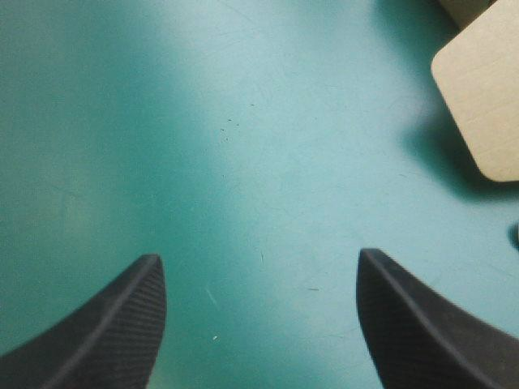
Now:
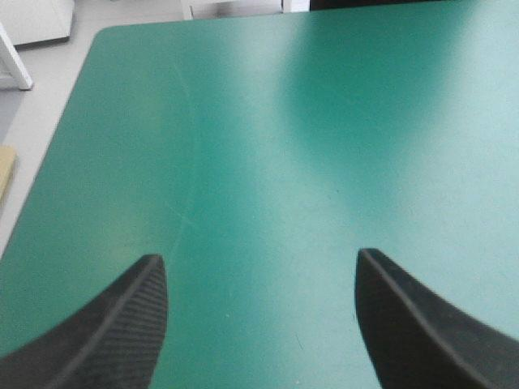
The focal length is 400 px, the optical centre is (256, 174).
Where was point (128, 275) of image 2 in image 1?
on the gripper
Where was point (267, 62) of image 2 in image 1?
out of view
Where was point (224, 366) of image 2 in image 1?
hidden
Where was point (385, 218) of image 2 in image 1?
[290, 139]
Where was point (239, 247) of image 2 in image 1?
[140, 207]
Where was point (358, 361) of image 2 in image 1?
[276, 294]
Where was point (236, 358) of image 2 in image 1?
hidden
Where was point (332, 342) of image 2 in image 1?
[248, 283]
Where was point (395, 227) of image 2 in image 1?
[300, 146]
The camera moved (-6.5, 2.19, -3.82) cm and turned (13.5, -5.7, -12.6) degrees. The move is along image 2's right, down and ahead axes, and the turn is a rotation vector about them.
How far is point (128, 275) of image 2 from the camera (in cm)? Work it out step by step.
Same point in image 1: it moves with the camera, so can't triangulate
Estimated depth: about 10.1 cm
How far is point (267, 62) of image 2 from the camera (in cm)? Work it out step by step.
Same point in image 1: out of view, so can't triangulate
Estimated depth: about 58.5 cm
